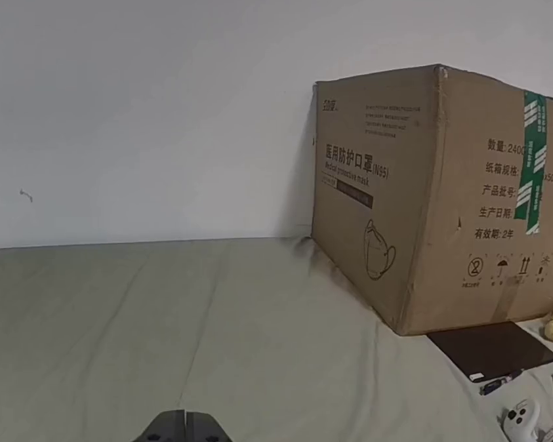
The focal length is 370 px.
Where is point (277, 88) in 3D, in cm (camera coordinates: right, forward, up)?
(1.5, 110.2, 40.0)

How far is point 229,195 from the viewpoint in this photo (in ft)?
3.791

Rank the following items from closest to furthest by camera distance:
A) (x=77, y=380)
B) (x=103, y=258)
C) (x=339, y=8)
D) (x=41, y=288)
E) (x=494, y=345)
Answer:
(x=77, y=380)
(x=494, y=345)
(x=41, y=288)
(x=103, y=258)
(x=339, y=8)

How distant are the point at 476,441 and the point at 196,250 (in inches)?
33.00

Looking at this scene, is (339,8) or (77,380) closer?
(77,380)

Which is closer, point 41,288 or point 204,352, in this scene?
point 204,352

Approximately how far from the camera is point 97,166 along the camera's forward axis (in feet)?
3.362

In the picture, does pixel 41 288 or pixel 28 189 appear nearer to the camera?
pixel 41 288

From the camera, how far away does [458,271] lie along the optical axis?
2.230 ft

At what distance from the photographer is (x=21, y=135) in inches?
36.69

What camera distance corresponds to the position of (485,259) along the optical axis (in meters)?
0.687

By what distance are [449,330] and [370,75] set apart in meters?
0.561

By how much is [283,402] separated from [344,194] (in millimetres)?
611

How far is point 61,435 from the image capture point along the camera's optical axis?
362 millimetres

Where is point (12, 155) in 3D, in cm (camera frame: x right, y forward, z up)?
(-79.6, 93.8, 22.8)

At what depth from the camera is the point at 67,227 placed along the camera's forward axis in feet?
3.428

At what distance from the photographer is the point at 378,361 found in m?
0.605

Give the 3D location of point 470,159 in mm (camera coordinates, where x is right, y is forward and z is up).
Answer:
(347, 616, 113)

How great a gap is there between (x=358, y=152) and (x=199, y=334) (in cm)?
55.9

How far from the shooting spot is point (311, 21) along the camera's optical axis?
41.95 inches

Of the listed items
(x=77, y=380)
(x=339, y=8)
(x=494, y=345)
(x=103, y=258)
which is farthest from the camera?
(x=339, y=8)

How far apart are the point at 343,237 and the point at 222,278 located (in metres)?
0.341

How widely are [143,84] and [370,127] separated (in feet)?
2.097
